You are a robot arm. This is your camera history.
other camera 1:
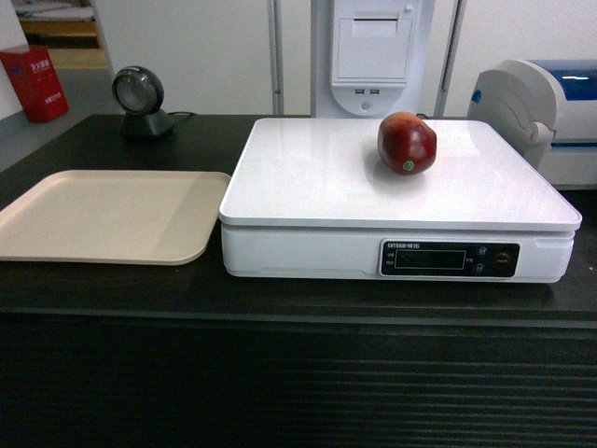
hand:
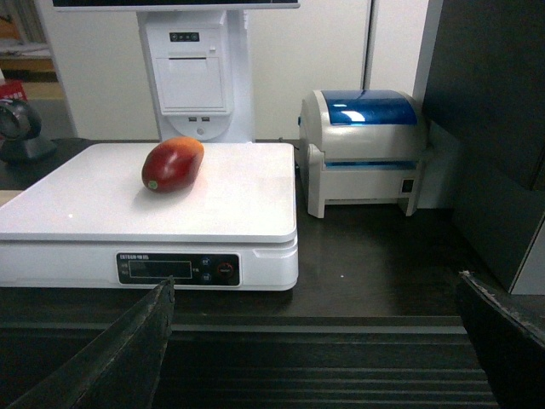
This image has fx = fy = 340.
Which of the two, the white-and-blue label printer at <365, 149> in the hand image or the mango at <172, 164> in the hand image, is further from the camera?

the white-and-blue label printer

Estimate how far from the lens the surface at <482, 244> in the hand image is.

45.0 centimetres

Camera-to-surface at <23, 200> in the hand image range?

42.1 centimetres

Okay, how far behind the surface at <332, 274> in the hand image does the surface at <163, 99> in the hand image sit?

16.6 centimetres

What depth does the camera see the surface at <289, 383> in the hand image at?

42.0 centimetres

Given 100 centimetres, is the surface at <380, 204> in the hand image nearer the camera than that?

yes

